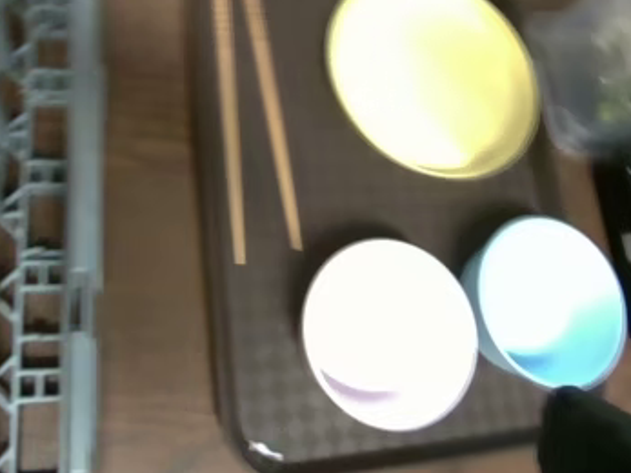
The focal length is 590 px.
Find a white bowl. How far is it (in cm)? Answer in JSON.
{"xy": [390, 322], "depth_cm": 42.5}
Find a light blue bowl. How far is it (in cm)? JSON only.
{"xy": [539, 279], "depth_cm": 45.8}
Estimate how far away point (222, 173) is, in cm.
42.8
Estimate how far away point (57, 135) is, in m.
0.404
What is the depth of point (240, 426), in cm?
38.8
